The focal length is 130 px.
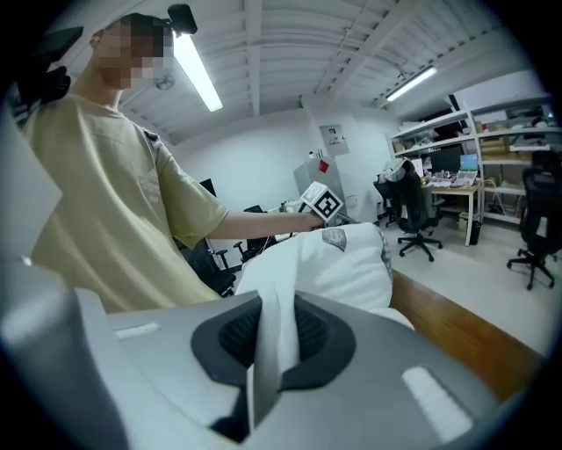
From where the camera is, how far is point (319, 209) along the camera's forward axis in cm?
32.6

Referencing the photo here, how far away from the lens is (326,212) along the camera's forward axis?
32.4 centimetres

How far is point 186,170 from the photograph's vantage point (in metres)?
2.09
